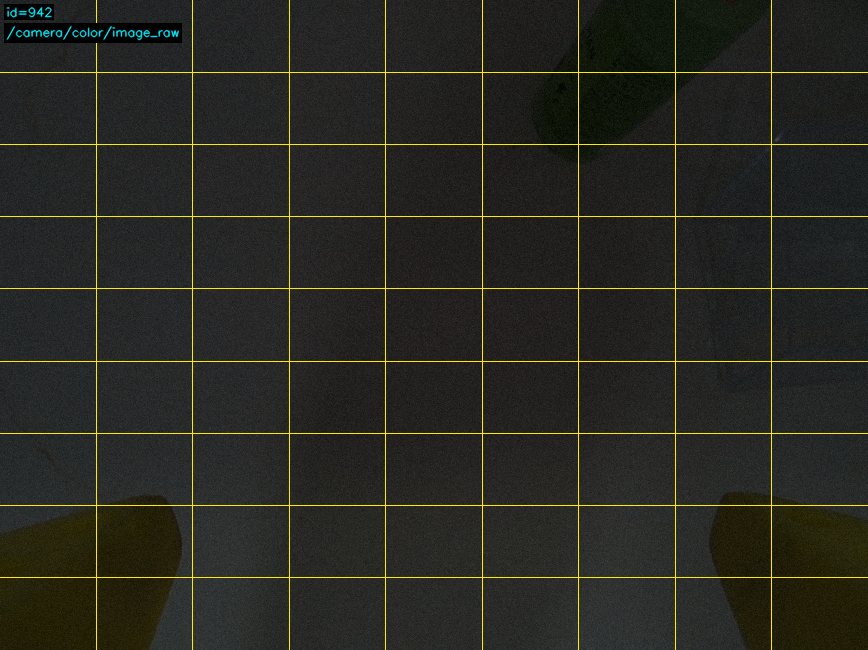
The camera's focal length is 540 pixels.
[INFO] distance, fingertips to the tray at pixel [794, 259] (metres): 0.30
